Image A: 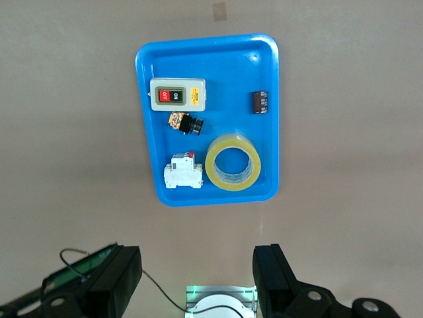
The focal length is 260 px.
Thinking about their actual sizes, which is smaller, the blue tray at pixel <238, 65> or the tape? tape
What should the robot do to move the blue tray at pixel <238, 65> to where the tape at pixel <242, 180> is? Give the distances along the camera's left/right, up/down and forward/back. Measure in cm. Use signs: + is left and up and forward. (-1.1, -22.5, 3.4)
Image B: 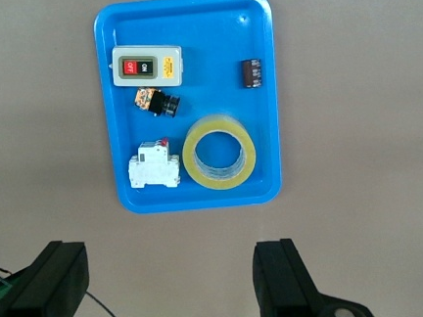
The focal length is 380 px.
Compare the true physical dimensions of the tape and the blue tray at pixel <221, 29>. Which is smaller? tape
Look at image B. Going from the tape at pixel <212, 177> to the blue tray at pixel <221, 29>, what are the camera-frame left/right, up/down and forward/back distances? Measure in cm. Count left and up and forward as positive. (-1.3, 23.0, -0.6)
